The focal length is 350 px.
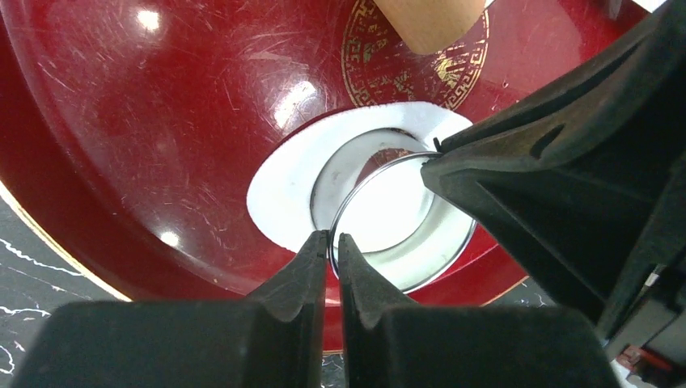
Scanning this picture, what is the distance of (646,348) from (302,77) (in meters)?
0.128

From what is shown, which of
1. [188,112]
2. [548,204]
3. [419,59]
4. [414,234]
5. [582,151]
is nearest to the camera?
[582,151]

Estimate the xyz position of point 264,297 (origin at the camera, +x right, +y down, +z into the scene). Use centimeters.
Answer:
(-1.6, 2.3, 7.9)

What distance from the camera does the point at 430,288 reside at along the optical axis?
0.722 ft

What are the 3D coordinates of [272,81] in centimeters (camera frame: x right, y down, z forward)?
(-2.4, -4.4, 13.2)

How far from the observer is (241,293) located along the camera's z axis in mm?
175

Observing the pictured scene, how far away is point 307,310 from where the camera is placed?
6.7cm

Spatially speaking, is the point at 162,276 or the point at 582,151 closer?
the point at 582,151

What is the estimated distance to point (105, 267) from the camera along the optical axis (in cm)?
12.3

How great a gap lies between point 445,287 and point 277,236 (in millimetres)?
118

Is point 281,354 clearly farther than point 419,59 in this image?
No

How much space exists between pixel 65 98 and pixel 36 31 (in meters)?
0.020

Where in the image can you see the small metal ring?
[405, 222]

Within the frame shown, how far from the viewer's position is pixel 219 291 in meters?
0.166

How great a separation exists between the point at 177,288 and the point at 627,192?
0.506ft

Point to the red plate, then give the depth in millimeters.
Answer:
[162,121], 126 millimeters

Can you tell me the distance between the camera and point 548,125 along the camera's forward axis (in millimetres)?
79

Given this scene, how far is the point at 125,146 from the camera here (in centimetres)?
12.6

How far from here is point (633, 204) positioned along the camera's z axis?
0.076 meters

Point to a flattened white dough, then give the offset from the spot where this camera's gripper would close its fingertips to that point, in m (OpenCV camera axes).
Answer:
(278, 195), offset (-0.023, -0.019, 0.007)
